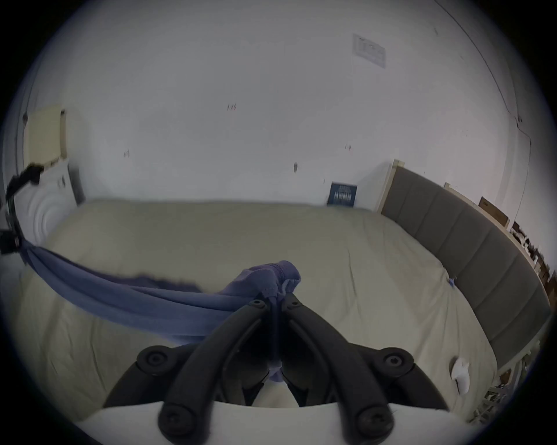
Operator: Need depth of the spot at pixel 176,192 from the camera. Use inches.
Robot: Roughly 30.0 in
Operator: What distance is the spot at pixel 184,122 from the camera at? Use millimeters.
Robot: Roughly 593 mm
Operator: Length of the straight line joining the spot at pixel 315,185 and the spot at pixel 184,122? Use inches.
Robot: Roughly 28.6 in
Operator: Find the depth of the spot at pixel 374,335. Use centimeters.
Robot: Roughly 26.8 cm
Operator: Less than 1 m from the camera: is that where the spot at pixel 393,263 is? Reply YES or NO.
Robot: YES
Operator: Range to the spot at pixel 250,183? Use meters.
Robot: Roughly 0.793 m
